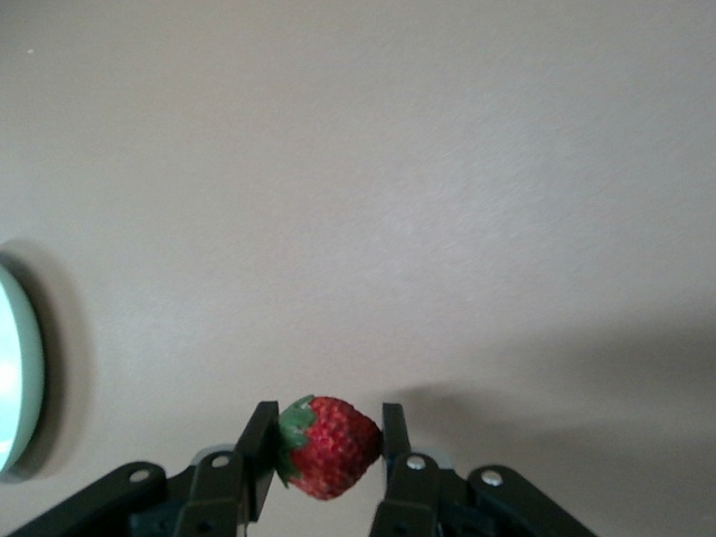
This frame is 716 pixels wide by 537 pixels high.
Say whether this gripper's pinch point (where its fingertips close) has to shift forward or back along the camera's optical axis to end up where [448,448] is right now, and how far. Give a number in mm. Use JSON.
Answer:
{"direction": "forward", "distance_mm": 32}

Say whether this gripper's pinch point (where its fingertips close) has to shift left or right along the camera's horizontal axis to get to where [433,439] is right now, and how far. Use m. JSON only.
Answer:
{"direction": "right", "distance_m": 0.044}

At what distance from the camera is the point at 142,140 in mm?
286

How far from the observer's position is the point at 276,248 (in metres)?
0.238

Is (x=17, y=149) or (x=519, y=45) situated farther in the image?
(x=17, y=149)

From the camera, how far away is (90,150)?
312 mm

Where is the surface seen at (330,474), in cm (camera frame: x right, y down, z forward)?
(-1.0, 6.4, 13.6)

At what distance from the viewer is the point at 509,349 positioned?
18.4 cm

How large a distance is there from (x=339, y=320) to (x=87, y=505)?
13.6 cm

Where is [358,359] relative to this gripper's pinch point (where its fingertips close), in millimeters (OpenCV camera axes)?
(10, -15, 51)

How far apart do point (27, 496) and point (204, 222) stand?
28.8 centimetres

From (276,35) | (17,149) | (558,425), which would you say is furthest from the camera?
(17,149)

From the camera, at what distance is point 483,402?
189mm

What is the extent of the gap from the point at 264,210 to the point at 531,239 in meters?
0.141

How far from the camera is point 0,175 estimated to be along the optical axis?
36.5 centimetres

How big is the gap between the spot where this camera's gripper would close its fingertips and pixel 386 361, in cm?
5.3

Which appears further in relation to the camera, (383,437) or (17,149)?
(17,149)

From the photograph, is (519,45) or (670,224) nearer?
(670,224)

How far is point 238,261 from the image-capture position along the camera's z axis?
0.249 metres

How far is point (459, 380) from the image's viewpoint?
0.193m

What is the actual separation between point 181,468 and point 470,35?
290mm

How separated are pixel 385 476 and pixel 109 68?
325mm

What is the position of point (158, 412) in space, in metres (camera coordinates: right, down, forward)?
(-0.132, 0.092, 0.280)

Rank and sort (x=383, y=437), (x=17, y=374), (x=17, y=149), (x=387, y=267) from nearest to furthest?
(x=383, y=437)
(x=387, y=267)
(x=17, y=374)
(x=17, y=149)

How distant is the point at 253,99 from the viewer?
0.804ft

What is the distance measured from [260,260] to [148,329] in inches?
4.08

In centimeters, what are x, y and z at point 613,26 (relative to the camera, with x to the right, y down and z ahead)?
(9.8, -9.5, 16.7)
